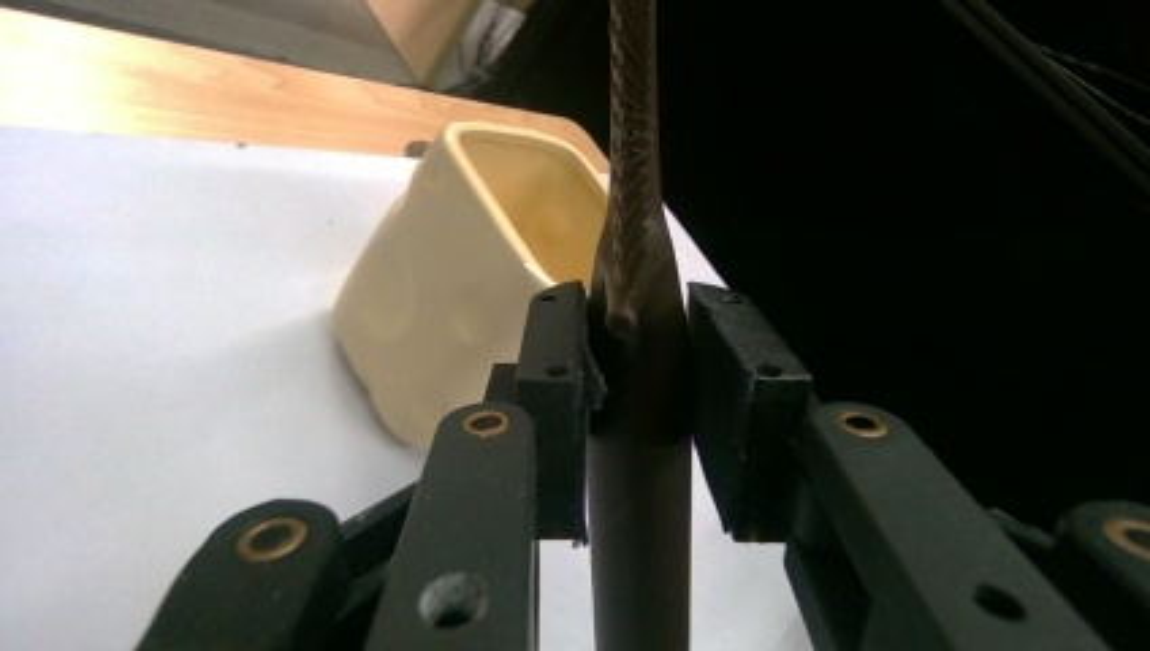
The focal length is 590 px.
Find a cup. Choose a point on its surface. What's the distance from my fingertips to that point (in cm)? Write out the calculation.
Where the fingertips would meet: pixel (627, 336), depth ≈ 11.2 cm
Cup: pixel (484, 237), depth ≈ 18.9 cm
Ahead = object depth - fingertip depth = 18.9 - 11.2 = 7.7 cm
Right of the fingertips ≈ -3.9 cm
Down from the fingertips ≈ -3.0 cm
Total distance = √(ahead² + right² + down²) = √(7.7² + (-3.9)² + (-3.0)²) = 9.1 cm
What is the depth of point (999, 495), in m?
0.998
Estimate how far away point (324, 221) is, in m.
0.295
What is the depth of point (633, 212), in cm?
9.4
